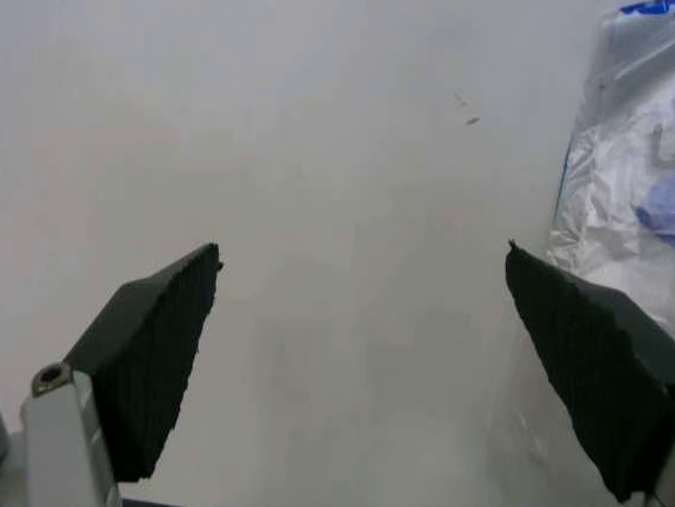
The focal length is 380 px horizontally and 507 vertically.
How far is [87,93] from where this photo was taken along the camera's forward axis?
0.34m

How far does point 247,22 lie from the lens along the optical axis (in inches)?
12.84

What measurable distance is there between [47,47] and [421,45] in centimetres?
32.5

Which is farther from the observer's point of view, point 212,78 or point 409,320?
point 409,320

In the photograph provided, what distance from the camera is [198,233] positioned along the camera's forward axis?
37.2cm

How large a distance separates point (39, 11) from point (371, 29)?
0.926ft

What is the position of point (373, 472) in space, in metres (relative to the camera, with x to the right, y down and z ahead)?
(0.043, 0.196, 0.453)

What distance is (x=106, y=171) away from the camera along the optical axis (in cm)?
35.3

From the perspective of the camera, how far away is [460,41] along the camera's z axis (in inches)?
13.21

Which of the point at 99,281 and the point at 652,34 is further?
the point at 99,281

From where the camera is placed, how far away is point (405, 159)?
0.36 metres

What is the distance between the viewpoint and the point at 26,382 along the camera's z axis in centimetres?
41.0

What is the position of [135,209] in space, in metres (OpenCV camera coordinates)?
(-0.195, -0.031, 0.364)

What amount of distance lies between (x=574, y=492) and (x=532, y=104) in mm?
273

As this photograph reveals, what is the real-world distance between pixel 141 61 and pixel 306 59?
0.474ft

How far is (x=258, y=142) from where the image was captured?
1.156 ft

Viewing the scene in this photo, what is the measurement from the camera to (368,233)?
0.38m

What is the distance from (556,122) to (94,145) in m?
0.43

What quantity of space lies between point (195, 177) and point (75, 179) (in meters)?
0.11

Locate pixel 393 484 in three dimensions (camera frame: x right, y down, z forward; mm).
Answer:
(68, 209, 458)
